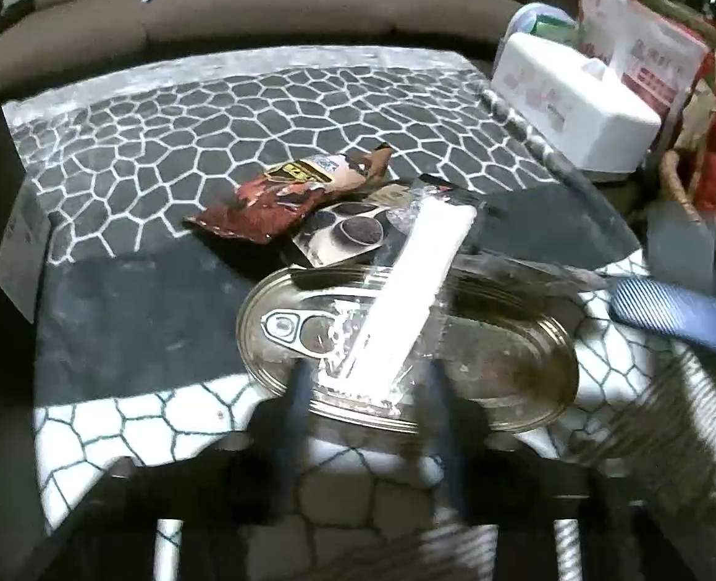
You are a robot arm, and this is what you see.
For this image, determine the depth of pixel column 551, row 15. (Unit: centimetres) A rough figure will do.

approximately 35 centimeters

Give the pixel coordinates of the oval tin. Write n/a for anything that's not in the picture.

column 493, row 356

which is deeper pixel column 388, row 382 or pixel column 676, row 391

pixel column 676, row 391

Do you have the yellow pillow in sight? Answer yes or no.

no

